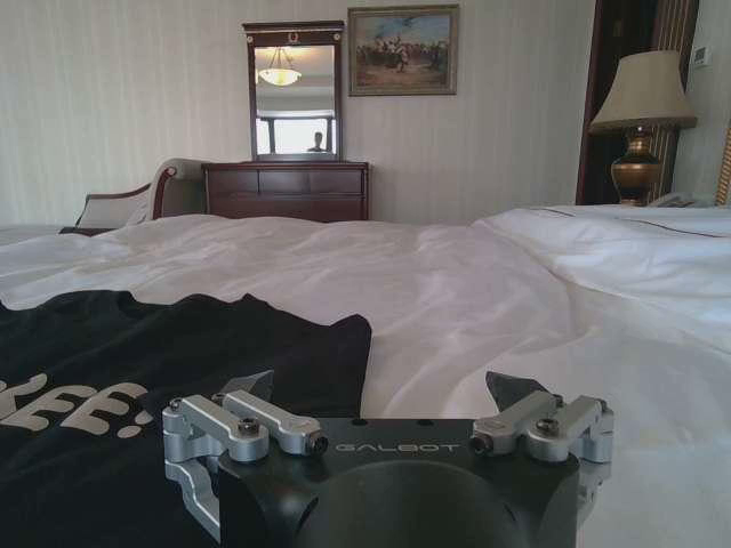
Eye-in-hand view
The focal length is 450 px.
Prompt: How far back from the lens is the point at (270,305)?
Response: The camera is 0.54 metres from the point at (270,305).

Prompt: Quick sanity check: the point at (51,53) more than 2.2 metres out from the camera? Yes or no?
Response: Yes.

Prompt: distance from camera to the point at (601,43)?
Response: Maybe 3.01 metres.

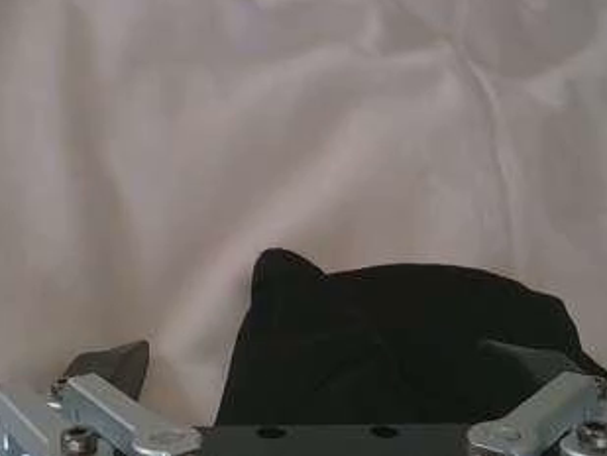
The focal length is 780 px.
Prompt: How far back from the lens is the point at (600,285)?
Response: The camera is 0.36 metres from the point at (600,285).

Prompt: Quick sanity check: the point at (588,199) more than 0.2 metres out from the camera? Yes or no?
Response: Yes.

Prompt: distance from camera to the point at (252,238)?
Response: Maybe 0.26 metres.

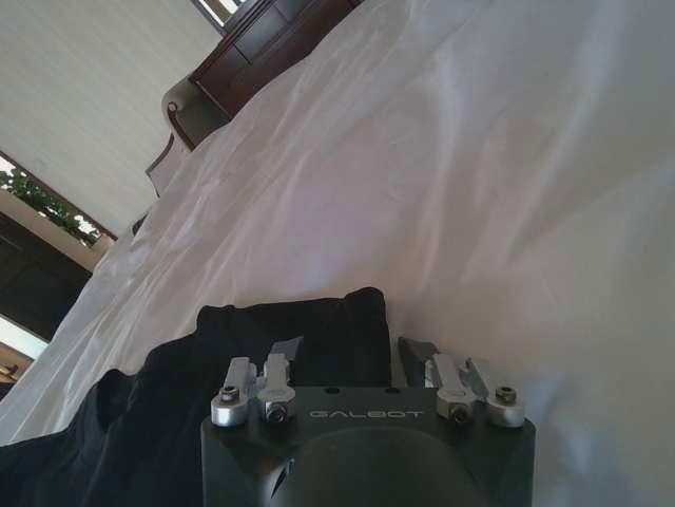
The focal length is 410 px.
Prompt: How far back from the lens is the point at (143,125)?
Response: The camera is 3.44 metres from the point at (143,125).

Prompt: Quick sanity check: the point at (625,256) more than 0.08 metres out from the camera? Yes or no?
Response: Yes.

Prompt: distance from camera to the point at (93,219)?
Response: Maybe 4.11 metres.

